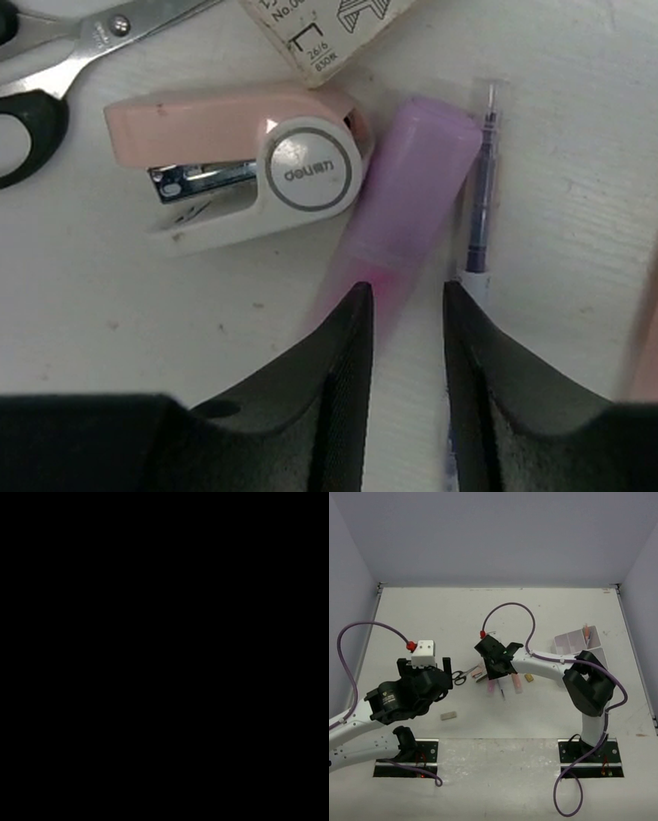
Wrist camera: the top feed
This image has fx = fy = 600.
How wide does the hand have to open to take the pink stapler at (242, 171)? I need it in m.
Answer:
0.037
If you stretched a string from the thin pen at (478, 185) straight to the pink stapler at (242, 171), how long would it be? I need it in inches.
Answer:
2.5
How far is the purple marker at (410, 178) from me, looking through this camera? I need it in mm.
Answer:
150
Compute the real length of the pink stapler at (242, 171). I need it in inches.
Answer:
2.3
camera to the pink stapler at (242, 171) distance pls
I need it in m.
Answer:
0.149
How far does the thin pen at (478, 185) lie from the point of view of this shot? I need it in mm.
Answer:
164
